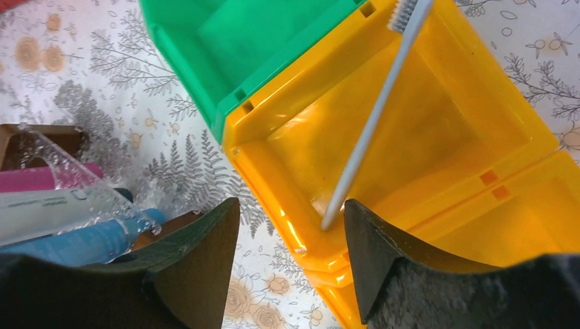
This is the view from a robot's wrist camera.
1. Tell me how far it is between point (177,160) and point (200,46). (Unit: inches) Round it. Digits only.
4
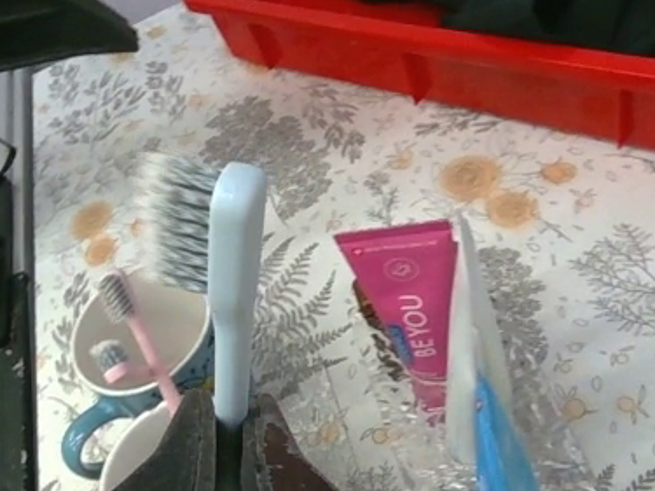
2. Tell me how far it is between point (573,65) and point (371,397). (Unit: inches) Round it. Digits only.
9
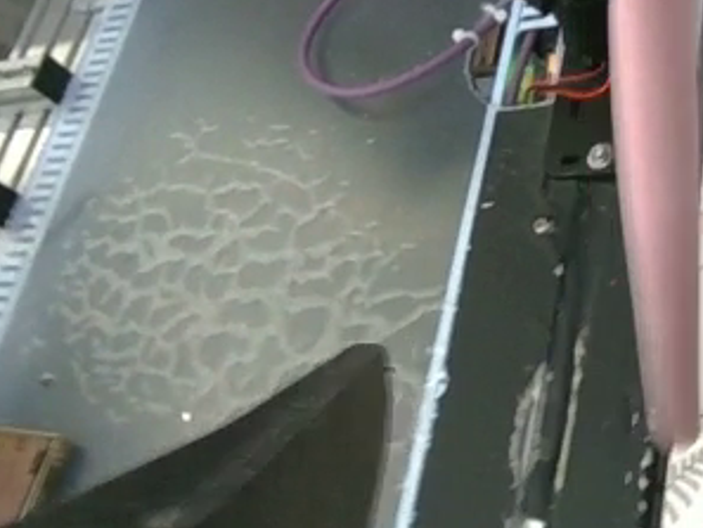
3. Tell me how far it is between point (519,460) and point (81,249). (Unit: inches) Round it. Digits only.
15
